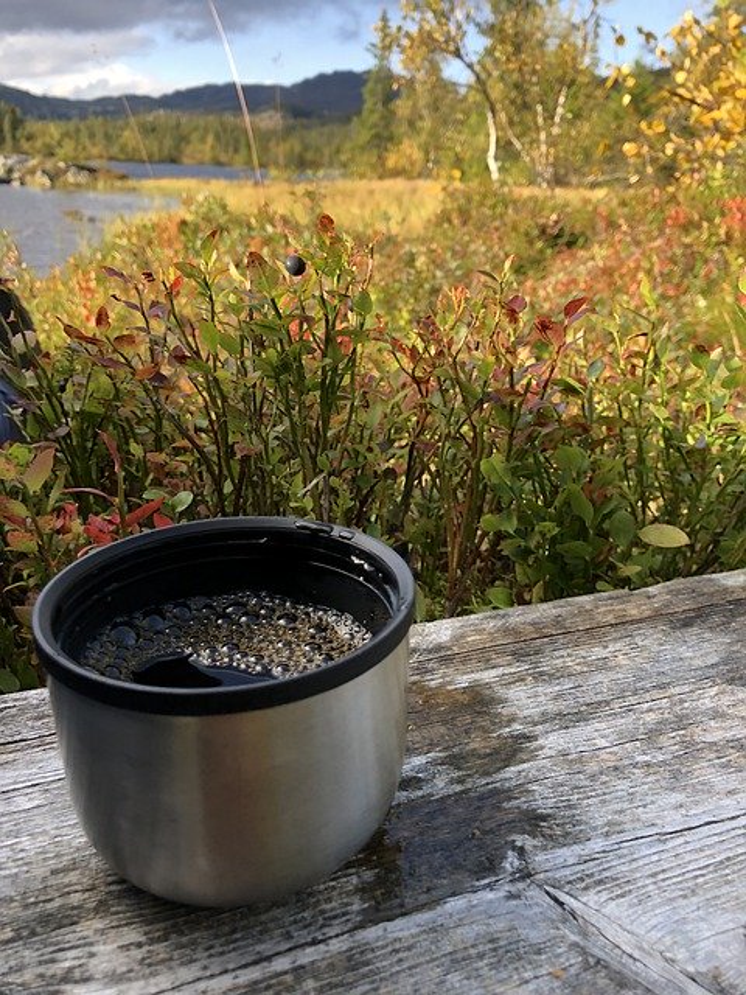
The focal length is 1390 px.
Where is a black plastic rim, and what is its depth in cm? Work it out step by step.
Pixel: (185, 557)
Edge pixels: (33, 628), (412, 588)
Size in pixels = sqrt((412 - 33)**2 + (628 - 588)**2) = 381 px
Actual size ~ 8.2 cm
Distance = focal length * actual size / size in pixels = 1390 * 8.2 / 381 = 29.9 cm
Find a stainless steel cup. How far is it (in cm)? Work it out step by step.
Pixel: (232, 742)
Edge pixels: (182, 900), (282, 518)
Size in pixels = sqrt((282 - 182)**2 + (900 - 518)**2) = 395 px
Actual size ~ 8.3 cm
Distance = focal length * actual size / size in pixels = 1390 * 8.3 / 395 = 29.2 cm
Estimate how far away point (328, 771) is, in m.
0.292
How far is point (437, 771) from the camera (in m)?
0.309
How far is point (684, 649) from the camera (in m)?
0.326
